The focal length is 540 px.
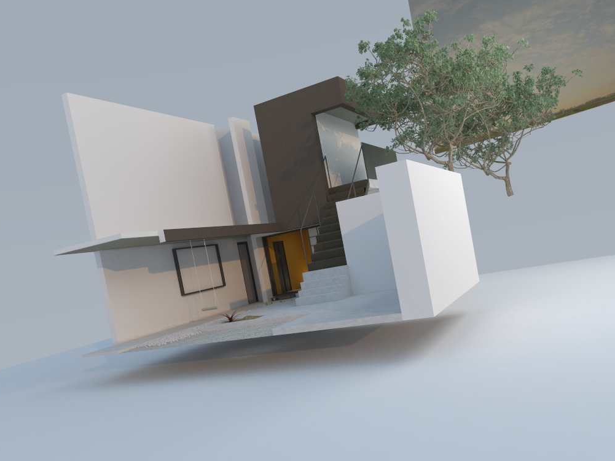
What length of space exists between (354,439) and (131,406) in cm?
482

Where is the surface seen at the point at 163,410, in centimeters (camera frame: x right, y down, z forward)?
(-216, 270, 793)

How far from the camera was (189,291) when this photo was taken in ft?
48.5

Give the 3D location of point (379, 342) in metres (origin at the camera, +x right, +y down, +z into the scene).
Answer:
(1.38, 2.13, 10.15)

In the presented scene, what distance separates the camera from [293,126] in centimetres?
1576

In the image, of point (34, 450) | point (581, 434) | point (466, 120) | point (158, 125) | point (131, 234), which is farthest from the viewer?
point (466, 120)

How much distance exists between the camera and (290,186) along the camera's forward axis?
52.1ft

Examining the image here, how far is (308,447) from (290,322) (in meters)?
4.45

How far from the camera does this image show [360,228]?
12.7 meters

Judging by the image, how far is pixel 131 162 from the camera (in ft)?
45.6

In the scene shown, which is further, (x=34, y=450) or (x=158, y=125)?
(x=158, y=125)

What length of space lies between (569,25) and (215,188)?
51.9 ft

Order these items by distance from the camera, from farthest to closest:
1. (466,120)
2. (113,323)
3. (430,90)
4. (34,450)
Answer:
1. (466,120)
2. (430,90)
3. (113,323)
4. (34,450)

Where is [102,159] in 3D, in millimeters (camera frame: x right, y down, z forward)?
(-4850, -1678, 13059)

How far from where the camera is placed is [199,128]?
16.8 meters

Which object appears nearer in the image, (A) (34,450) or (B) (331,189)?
(A) (34,450)

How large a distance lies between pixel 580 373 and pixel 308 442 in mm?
3192

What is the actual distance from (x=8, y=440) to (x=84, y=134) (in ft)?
23.9

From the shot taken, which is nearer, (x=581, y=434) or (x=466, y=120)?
(x=581, y=434)

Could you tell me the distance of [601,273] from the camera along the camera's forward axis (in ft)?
46.3

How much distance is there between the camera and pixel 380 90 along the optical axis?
13422mm

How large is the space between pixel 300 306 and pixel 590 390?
309 inches

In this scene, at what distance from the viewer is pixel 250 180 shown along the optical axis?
17.2 meters
